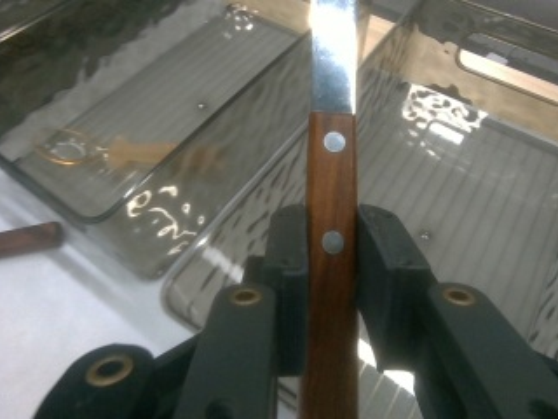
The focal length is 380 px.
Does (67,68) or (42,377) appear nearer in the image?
(42,377)

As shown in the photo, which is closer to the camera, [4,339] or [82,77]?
[4,339]

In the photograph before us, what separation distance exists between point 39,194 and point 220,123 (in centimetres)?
9.3

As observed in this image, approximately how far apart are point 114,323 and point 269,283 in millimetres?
180

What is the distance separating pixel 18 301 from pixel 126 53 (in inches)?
7.91

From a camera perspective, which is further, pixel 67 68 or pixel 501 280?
pixel 67 68

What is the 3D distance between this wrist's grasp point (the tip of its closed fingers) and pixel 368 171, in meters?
0.165

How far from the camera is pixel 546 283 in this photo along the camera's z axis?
218 millimetres

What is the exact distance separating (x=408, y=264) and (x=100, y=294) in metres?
0.209

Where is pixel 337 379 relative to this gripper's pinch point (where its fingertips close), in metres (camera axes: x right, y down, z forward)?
(-0.002, 0.030, -0.031)

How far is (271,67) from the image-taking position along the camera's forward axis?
0.215 metres

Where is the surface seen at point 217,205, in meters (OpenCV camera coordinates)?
(-0.039, -0.003, 0.243)

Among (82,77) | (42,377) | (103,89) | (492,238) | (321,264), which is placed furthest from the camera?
(103,89)

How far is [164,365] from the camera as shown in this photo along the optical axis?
64 millimetres

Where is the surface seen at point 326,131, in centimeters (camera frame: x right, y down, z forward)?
(1.1, -1.8, 8.7)

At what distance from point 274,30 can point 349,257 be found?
32.4 centimetres

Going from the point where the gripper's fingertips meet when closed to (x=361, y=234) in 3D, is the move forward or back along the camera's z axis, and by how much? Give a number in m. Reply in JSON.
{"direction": "back", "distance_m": 0.027}

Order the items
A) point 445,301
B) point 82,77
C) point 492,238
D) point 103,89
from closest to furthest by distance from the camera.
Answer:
point 445,301
point 492,238
point 82,77
point 103,89

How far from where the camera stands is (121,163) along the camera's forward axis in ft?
0.879

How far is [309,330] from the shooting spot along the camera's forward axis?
8.3cm

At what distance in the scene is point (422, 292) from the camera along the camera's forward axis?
0.070 m

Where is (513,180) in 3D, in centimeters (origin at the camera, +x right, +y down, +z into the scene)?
(16.6, -2.0, 25.8)

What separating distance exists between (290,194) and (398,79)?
0.152 m

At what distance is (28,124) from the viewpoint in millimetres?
274

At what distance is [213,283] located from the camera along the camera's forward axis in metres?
0.175

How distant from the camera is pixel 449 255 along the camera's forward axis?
23.1 centimetres

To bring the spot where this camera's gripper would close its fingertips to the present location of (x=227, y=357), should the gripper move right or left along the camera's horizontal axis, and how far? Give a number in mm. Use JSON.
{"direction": "left", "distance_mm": 22}
